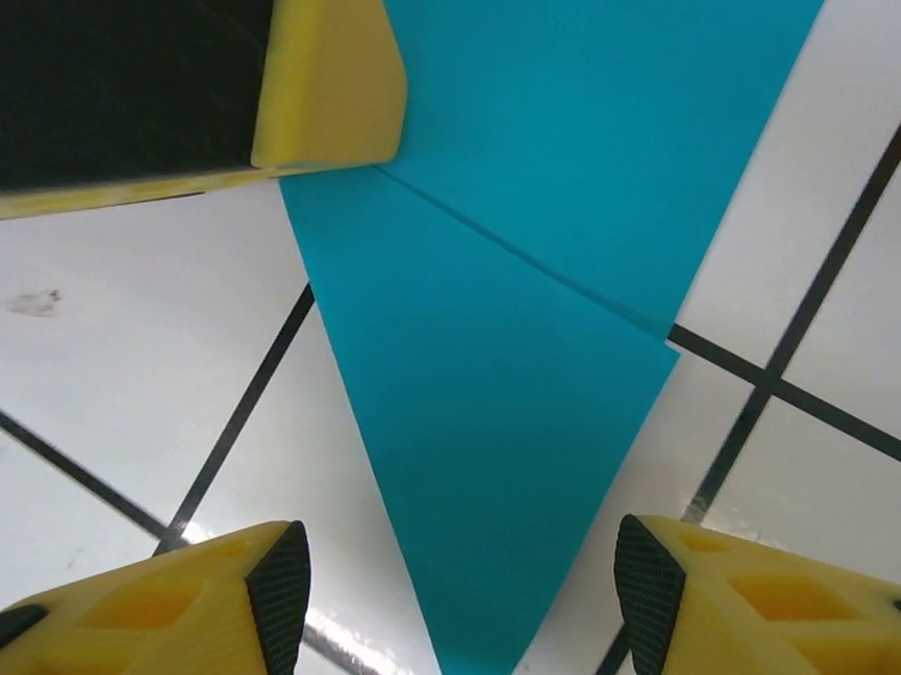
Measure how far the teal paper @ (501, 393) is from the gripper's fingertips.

That's about 41 mm.

